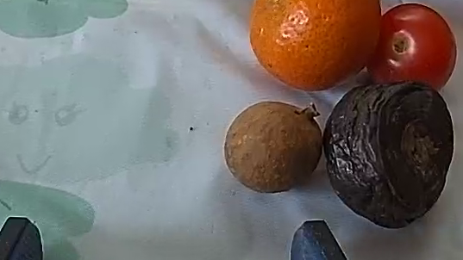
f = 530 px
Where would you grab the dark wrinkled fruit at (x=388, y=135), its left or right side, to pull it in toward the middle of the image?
left
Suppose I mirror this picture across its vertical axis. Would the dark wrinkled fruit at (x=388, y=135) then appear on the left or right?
left
